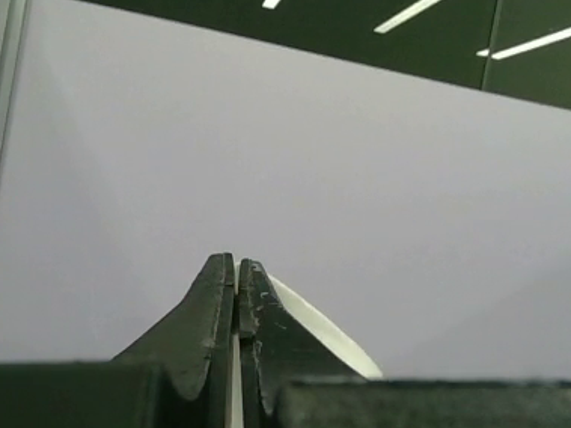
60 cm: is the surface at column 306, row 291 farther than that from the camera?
Yes
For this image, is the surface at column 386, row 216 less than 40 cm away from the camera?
No
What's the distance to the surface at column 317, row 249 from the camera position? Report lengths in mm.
868 mm or so.
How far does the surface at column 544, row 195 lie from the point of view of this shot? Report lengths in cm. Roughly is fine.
Its depth is about 92 cm.
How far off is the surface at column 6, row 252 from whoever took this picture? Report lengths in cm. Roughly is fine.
Roughly 79 cm.
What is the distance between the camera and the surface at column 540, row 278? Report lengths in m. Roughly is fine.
0.93 m from the camera.
